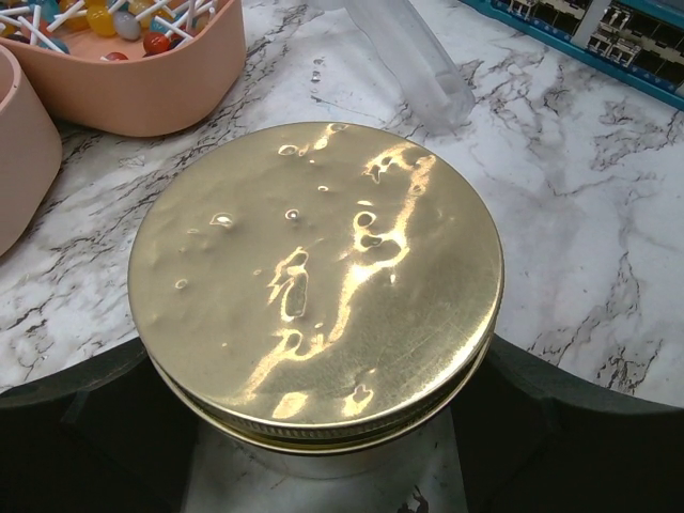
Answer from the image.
Depth-wise, the surface at 285,26 or the surface at 250,377: which comes first?
=> surface at 250,377
How far does the camera sit from the surface at 357,297 (mm)? Just the number.
=> 87
How far is the surface at 409,165 from where the picture was taken (mm)? Just the number.
=> 107
